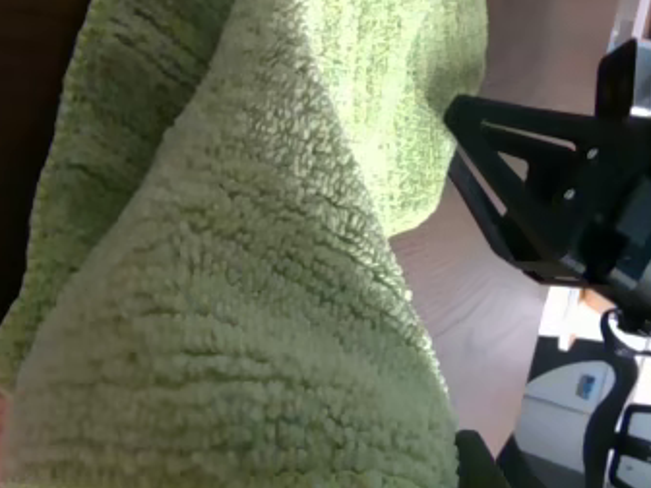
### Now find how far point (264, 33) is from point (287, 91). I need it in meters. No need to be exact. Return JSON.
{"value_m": 0.02}

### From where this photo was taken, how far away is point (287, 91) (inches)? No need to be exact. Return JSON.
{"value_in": 4}

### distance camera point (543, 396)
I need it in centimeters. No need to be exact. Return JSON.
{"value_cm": 334}

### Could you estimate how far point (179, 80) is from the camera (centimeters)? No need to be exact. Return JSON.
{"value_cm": 16}

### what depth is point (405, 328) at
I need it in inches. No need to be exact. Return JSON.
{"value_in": 4}

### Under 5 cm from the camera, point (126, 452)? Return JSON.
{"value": false}

